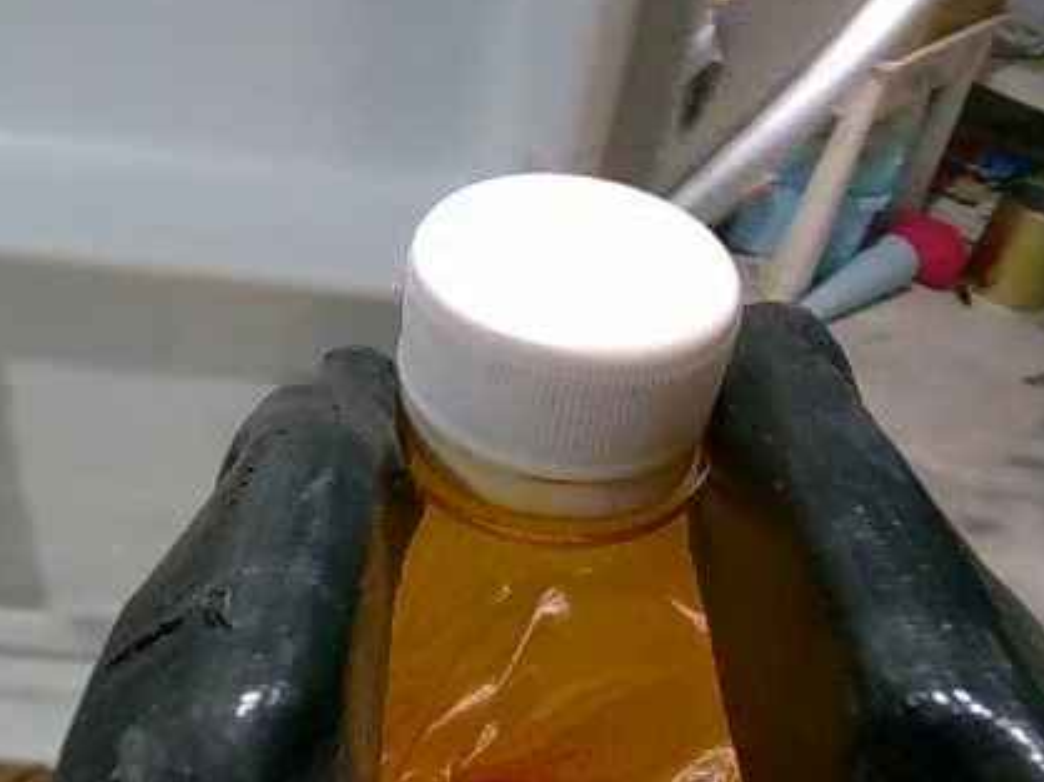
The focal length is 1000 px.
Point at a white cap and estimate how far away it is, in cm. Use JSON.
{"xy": [568, 331], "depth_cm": 7.3}
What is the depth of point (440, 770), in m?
0.104
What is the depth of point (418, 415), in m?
0.082
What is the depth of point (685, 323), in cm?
7.6
